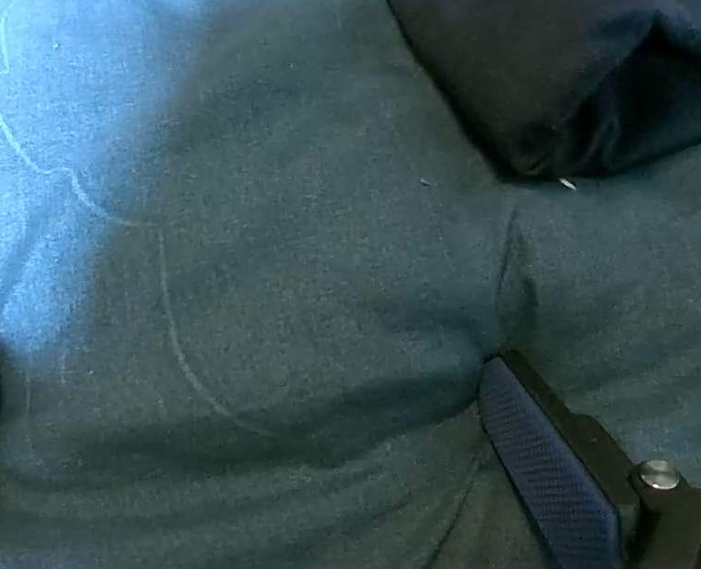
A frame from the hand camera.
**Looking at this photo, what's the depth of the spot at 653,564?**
0.060 metres.

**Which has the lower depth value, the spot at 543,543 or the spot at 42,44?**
The spot at 543,543.

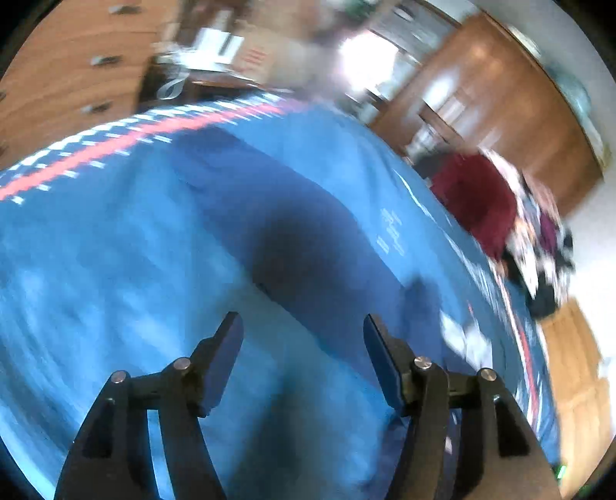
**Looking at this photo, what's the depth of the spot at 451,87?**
1.253 metres.

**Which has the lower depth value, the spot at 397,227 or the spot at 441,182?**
The spot at 397,227.

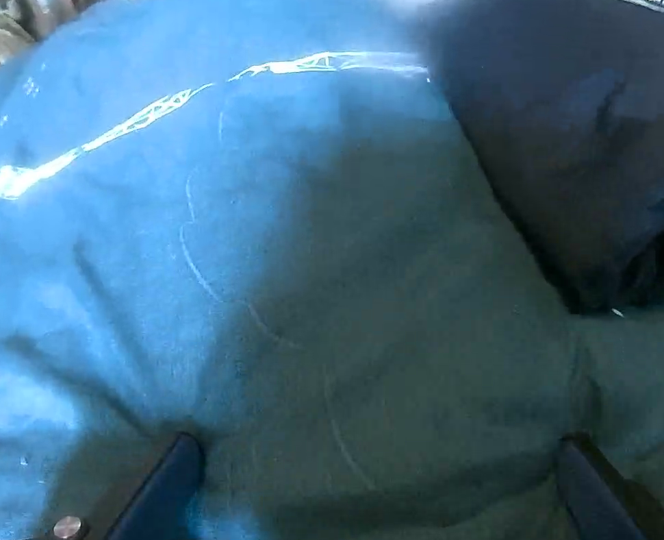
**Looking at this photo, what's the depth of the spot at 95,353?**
0.119 metres.

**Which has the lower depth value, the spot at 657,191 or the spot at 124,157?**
The spot at 657,191.

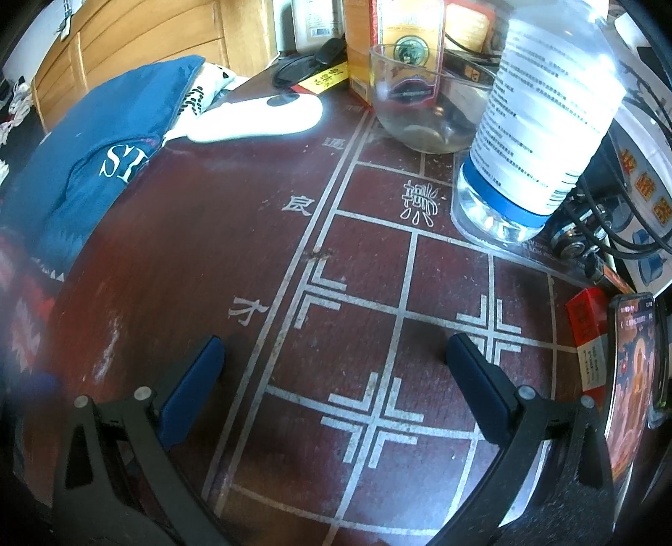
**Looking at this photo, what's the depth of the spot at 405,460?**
0.064 metres.

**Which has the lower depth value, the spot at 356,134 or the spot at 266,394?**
The spot at 266,394.

